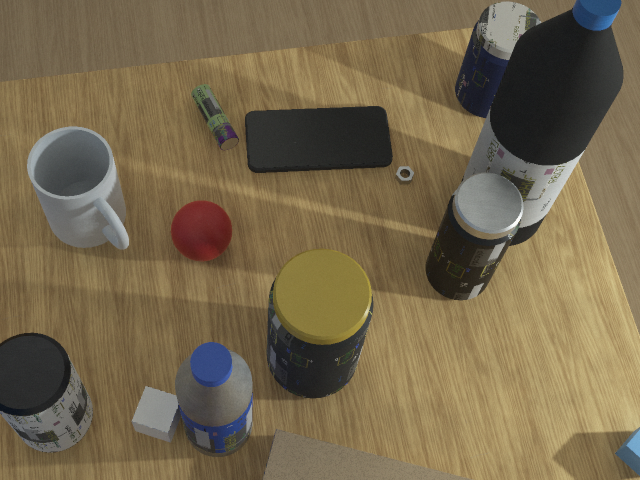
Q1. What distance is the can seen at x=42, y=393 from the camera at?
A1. 0.722 meters

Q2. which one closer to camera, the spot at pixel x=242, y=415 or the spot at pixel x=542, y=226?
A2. The spot at pixel x=242, y=415

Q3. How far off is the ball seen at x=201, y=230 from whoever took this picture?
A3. 0.865 meters

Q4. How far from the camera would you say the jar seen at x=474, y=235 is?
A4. 0.791 meters

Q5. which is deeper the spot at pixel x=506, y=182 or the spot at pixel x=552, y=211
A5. The spot at pixel x=552, y=211

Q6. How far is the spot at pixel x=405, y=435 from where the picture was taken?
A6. 0.849 meters

